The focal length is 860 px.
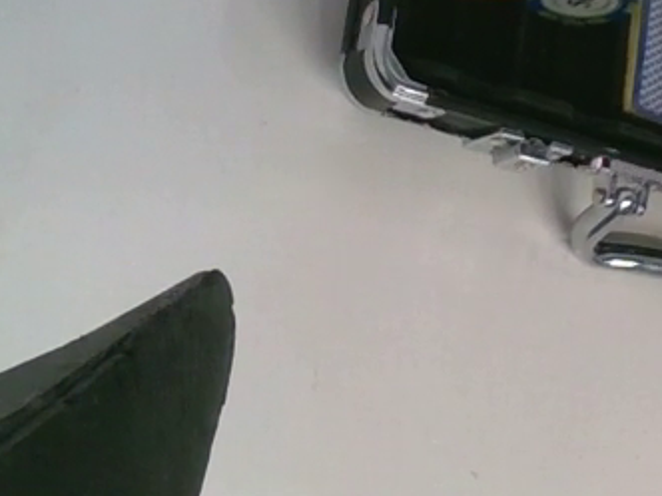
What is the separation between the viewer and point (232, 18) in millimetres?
260

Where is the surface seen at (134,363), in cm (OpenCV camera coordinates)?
(-2.4, 1.4, 11.5)

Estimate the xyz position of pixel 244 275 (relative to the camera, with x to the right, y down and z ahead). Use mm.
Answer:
(-24, 8, 261)

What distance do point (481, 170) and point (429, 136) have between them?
0.92 inches

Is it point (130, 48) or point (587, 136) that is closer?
point (130, 48)

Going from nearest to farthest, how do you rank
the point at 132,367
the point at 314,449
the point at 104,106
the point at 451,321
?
the point at 132,367 < the point at 104,106 < the point at 314,449 < the point at 451,321

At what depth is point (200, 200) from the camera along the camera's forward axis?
256 mm

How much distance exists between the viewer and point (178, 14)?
25.4 centimetres

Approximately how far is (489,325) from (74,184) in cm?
14.0

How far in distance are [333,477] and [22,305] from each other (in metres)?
0.102

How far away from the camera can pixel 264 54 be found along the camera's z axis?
26.4 cm

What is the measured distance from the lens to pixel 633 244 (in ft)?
1.062

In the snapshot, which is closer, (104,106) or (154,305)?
(154,305)

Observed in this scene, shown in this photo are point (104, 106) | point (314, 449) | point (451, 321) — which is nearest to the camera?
point (104, 106)

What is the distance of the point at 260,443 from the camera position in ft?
0.860

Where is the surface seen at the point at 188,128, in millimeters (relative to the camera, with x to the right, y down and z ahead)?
(-39, -35, 255)

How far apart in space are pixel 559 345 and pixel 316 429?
9.7cm

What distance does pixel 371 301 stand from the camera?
27.8cm

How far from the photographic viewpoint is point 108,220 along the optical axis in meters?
0.246

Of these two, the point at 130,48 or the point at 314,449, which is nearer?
the point at 130,48

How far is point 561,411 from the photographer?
308 millimetres

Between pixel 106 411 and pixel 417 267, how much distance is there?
18.5 cm

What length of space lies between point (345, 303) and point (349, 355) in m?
0.016
